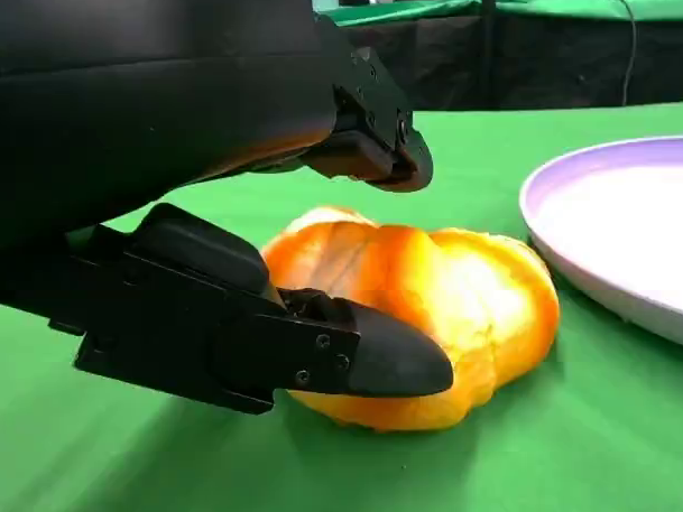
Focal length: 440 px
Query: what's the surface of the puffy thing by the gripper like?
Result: it's bumpy, with creases splitting it into rounded lobes.
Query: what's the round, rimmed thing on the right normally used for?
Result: it's normally used for holding or serving food.
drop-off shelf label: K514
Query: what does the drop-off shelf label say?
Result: K514
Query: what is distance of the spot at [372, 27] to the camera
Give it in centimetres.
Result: 80.5 cm.
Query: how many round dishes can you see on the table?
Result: just one
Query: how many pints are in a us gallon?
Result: 8 pints
